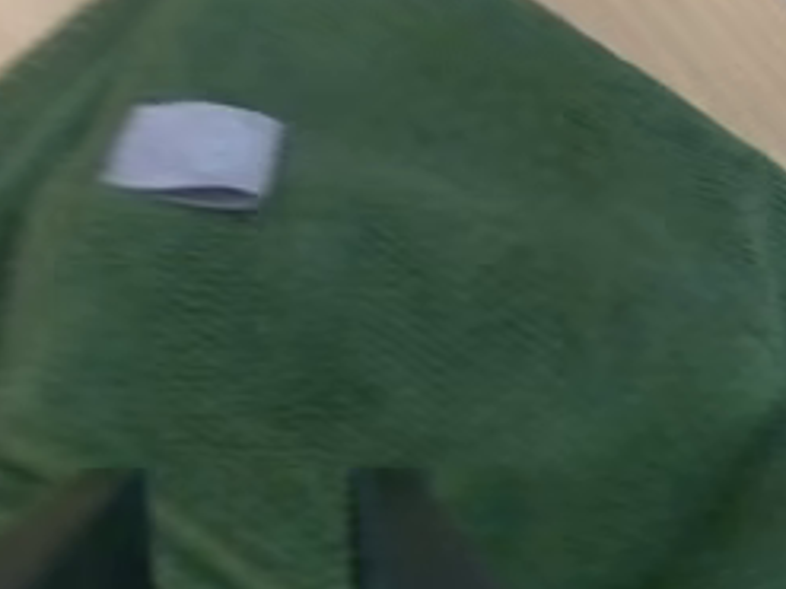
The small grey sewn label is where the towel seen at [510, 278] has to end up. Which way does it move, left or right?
left
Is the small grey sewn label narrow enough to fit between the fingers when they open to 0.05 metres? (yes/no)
yes
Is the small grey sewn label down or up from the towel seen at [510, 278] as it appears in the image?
up
